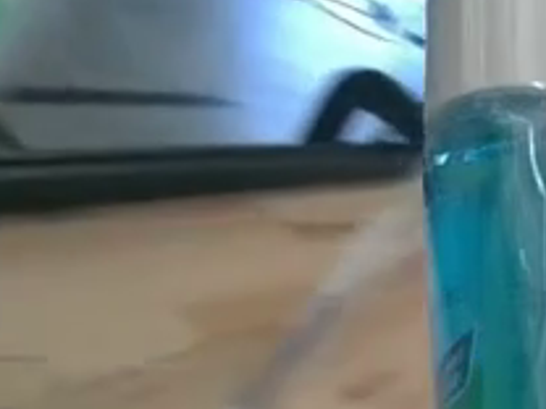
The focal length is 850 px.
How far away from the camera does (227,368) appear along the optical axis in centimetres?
36.8

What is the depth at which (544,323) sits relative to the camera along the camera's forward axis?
0.290 ft

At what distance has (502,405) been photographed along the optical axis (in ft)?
0.284

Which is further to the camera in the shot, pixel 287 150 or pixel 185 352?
pixel 287 150

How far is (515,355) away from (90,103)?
2.531 metres

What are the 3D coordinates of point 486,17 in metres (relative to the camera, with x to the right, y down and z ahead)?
(0.026, -0.023, 0.104)

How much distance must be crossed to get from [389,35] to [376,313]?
13.685ft

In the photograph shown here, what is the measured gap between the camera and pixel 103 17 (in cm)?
310.1

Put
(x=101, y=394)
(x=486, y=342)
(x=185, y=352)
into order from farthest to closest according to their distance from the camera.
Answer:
(x=185, y=352) > (x=101, y=394) > (x=486, y=342)

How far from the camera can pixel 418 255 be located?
0.540 m

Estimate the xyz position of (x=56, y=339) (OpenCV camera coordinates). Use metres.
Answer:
(-0.080, 0.052, 0.342)

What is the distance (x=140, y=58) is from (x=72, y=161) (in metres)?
2.574

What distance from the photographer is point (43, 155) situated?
41.6 cm

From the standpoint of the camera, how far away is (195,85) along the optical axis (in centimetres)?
296.6

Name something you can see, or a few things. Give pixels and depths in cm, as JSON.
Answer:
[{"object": "blue bottle", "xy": [518, 355], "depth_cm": 8.8}]

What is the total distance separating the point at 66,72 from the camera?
2.642 metres

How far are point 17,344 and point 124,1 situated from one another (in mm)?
3093
